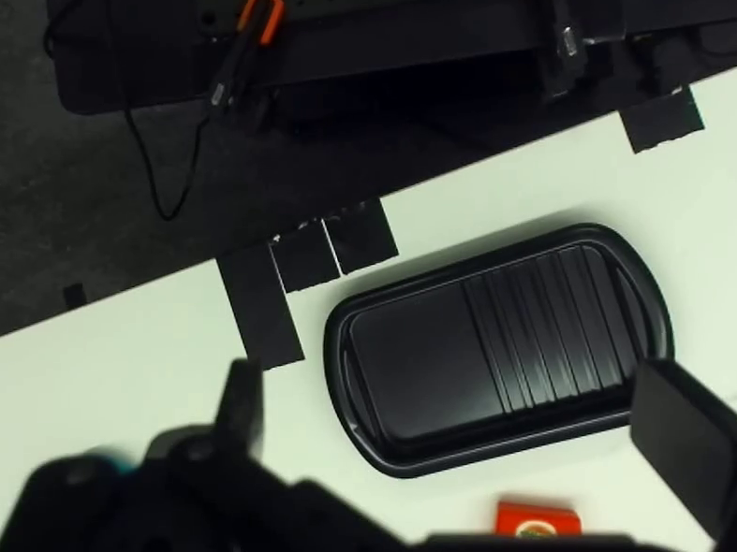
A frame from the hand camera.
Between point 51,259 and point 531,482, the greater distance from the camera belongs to point 51,259.
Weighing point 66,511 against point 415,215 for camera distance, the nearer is point 66,511.
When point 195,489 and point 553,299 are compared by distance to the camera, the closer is point 195,489.
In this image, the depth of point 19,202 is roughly 59 in.
